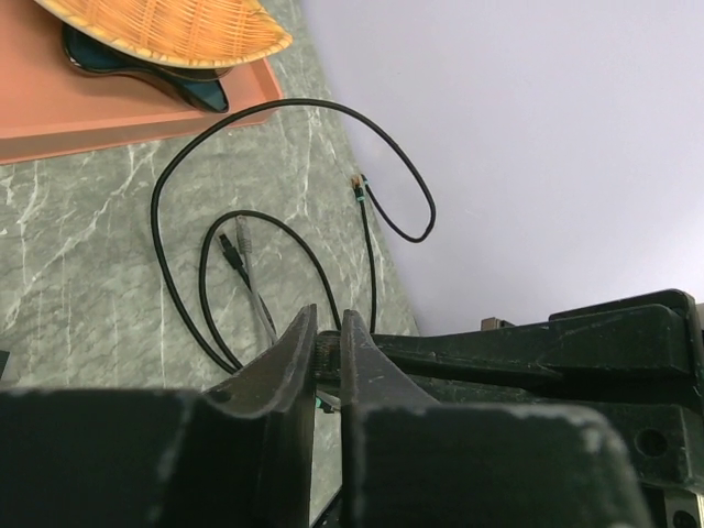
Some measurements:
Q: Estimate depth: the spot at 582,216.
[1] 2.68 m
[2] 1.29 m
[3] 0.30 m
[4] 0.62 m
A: 4
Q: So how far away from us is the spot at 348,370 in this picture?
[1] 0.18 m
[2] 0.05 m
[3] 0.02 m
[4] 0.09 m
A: 4
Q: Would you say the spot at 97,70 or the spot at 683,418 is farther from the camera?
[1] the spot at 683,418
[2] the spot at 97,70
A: 2
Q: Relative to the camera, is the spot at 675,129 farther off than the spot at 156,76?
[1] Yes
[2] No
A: 1
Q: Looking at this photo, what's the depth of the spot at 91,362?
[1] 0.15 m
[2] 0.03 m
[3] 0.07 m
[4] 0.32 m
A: 4
